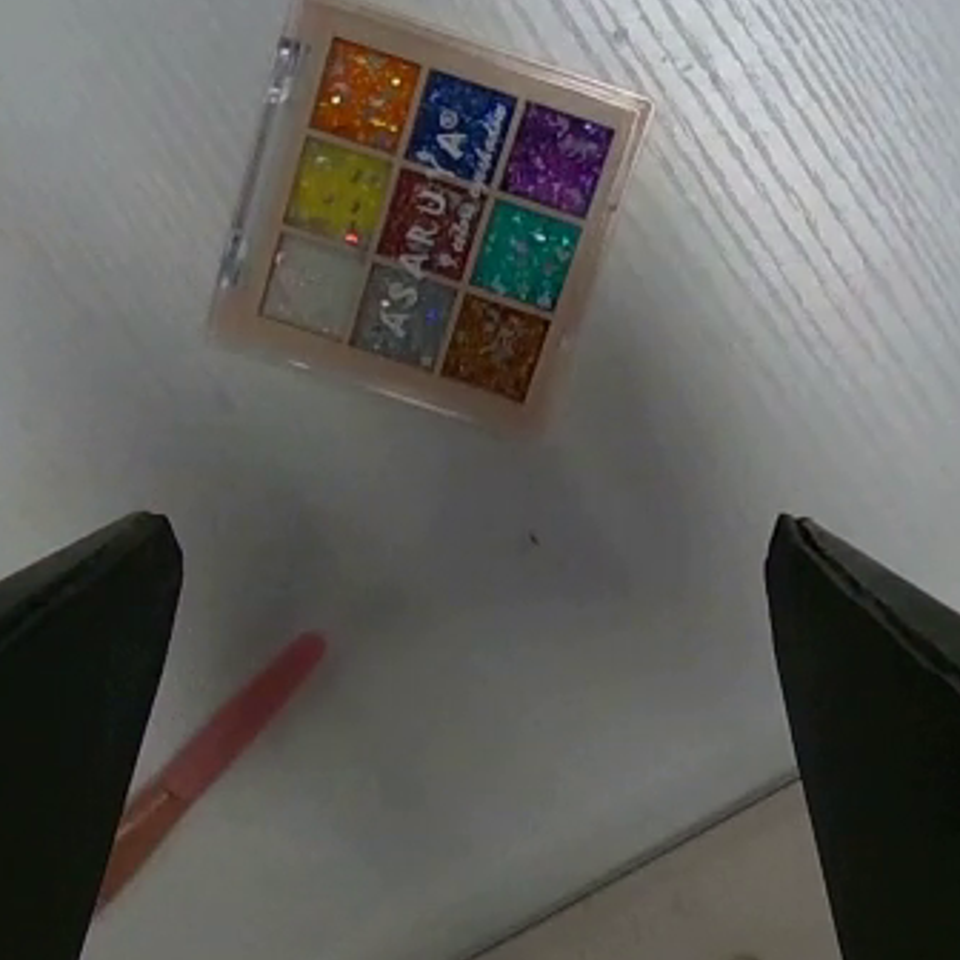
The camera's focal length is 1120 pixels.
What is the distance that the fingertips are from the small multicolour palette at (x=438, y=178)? 9.5cm
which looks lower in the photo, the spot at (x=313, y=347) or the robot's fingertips the robot's fingertips
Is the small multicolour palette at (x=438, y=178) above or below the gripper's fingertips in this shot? above
